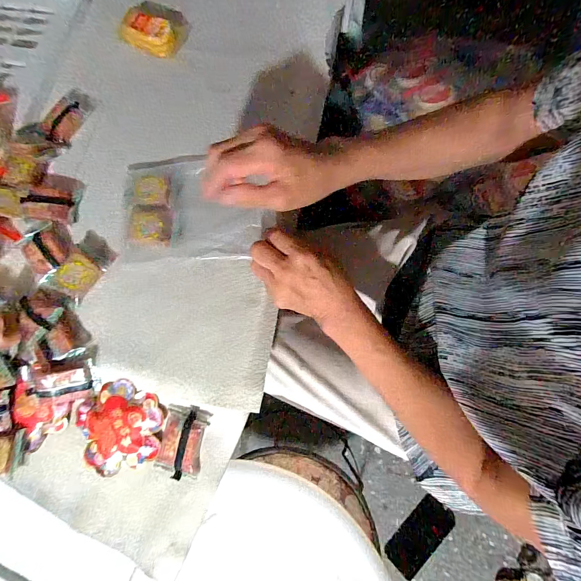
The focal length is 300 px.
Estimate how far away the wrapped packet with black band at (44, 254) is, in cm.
35.5
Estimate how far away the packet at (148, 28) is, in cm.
40.4
